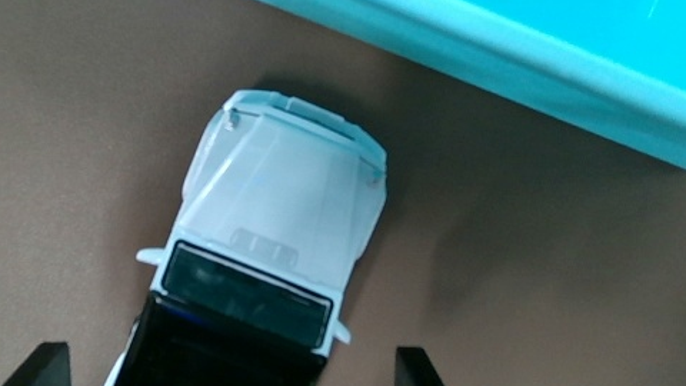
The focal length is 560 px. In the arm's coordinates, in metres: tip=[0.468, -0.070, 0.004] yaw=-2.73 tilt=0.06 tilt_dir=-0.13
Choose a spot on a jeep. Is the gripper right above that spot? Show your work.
Jeep: pixel (256, 285)
Going straight down, the gripper lands at: (237, 358)
Error right in the picture ≈ 0.010 m
Error up in the picture ≈ 0.032 m
Picture right, in the arm's axes = (cos(yaw), sin(yaw)) = (cos(-2.73), sin(-2.73)) = (-0.916, -0.400)
Picture up, in the arm's axes = (-sin(yaw), cos(yaw)) = (0.400, -0.916)
Move = error right × picture right + error up × picture up = 0.010 × (-0.916, -0.400) + 0.032 × (0.400, -0.916) = (0.004, -0.033) m
New position = tip + move = (0.468, -0.070) + (0.004, -0.033) = (0.472, -0.103) m
Length of the move = √(0.004² + (-0.033)²) = 0.033 m
Lined up (within 0.02 m)? 0.033 ≥ 0.02, so no
